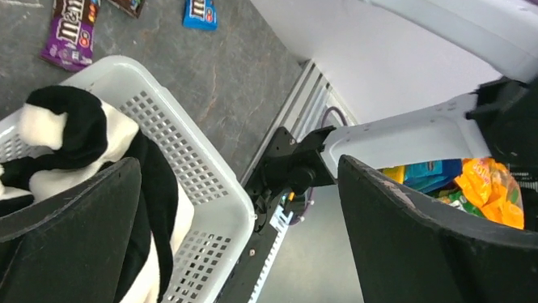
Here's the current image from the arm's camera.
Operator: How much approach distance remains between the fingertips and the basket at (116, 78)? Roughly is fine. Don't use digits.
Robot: nineteen centimetres
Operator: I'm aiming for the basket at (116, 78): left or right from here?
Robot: left
